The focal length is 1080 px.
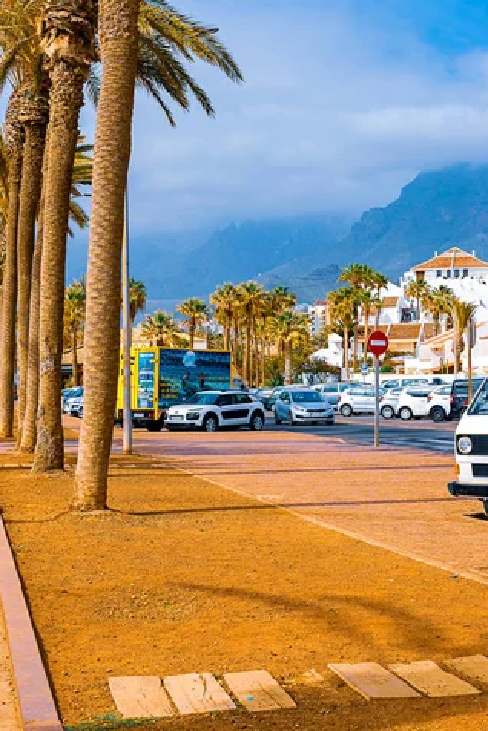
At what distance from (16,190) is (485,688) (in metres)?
22.6

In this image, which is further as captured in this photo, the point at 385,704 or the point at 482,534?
the point at 482,534

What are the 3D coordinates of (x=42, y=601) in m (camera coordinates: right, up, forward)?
(-1.49, -1.74, 7.98)

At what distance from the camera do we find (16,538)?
11.0 m

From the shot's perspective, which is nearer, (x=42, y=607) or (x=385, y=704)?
(x=385, y=704)

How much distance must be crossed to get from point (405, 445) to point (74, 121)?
52.6 feet

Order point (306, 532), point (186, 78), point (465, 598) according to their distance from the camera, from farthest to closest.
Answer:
1. point (186, 78)
2. point (306, 532)
3. point (465, 598)

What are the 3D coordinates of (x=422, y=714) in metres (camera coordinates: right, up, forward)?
(0.88, -1.72, 5.32)

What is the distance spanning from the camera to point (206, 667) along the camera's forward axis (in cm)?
621

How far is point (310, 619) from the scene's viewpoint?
288 inches

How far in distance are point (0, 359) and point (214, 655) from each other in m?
24.5

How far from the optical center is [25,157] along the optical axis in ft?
74.8

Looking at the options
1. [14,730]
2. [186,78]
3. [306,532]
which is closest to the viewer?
[14,730]

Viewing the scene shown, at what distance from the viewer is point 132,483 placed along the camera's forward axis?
17170 millimetres

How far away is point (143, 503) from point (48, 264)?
4918 mm

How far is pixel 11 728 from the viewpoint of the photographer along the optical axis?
17.7 ft

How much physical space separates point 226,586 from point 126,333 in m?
18.5

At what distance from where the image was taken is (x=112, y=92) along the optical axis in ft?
42.5

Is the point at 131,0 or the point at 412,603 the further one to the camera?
the point at 131,0

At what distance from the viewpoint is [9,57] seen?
20.7 m

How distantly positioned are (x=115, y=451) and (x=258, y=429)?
14.9m

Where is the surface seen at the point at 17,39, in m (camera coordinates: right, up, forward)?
(-4.51, 6.51, 21.35)

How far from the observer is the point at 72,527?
1173 cm
